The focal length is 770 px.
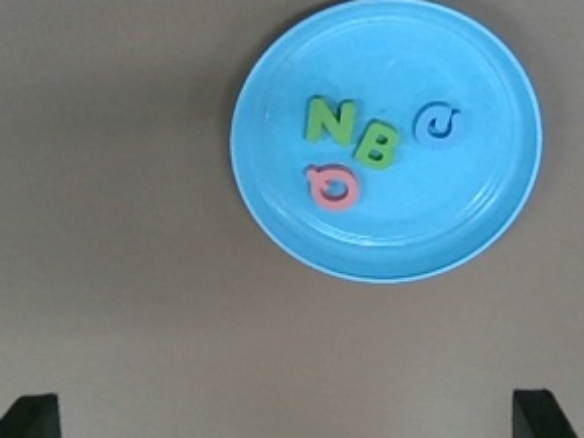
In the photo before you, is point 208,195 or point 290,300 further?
point 290,300

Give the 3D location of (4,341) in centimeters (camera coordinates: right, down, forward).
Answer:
(-21.8, 9.2, 61.0)

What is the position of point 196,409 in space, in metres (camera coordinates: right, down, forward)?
(-0.074, 0.148, 0.631)

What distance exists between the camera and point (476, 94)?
484mm

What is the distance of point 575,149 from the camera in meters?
0.503

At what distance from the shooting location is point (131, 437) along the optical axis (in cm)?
64.8

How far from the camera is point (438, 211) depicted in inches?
20.70

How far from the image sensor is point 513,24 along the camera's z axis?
0.466 metres

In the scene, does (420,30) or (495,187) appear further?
(495,187)

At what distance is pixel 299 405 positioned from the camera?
24.49 inches

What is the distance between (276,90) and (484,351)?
0.850ft

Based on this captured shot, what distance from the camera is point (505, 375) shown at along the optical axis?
59.6cm

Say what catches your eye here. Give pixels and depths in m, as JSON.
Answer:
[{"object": "blue plate", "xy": [480, 213], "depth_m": 0.516}]

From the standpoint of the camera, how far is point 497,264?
55.0cm

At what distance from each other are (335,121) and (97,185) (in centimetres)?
17.3

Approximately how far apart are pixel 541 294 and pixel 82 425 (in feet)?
1.232

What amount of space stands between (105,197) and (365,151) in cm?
18.4

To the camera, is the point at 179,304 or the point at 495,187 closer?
the point at 495,187
